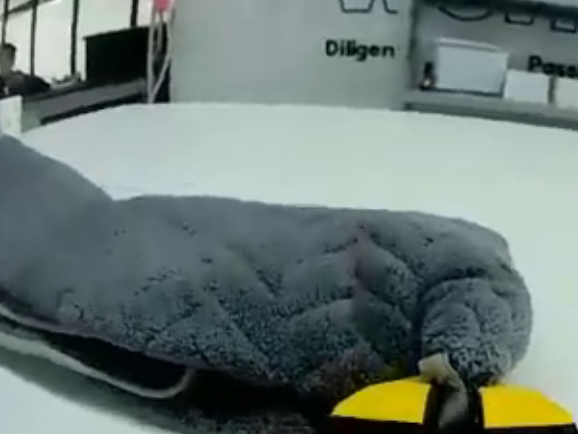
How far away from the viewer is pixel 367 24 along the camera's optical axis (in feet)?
7.672

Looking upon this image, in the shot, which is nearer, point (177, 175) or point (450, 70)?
point (177, 175)

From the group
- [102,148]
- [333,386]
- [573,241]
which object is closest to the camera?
[333,386]

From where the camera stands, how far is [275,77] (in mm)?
2656

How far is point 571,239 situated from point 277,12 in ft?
8.649

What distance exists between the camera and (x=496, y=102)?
5.714 ft

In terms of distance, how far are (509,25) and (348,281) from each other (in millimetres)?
2541

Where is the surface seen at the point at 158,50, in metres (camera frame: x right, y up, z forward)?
(-1.007, 1.102, 2.620)

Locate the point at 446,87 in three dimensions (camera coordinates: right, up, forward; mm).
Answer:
(807, 696, 1959)

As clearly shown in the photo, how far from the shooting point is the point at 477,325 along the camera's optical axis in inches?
4.23

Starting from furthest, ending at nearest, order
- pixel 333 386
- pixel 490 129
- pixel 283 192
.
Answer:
pixel 490 129 > pixel 283 192 > pixel 333 386

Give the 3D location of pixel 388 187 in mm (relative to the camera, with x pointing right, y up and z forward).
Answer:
(95, 28, 379)

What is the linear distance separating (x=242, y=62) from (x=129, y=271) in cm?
272.8

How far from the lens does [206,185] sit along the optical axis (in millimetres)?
401

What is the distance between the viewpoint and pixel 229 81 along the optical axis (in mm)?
2734

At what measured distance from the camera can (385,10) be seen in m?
2.265

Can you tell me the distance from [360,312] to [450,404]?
4.6 centimetres

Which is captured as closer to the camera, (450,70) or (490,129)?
(490,129)

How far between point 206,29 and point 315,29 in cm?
79.8

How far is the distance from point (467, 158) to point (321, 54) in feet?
7.393

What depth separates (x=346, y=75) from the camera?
2.504 meters

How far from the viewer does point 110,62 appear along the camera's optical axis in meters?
3.572

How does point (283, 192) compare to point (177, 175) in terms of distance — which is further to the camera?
point (177, 175)
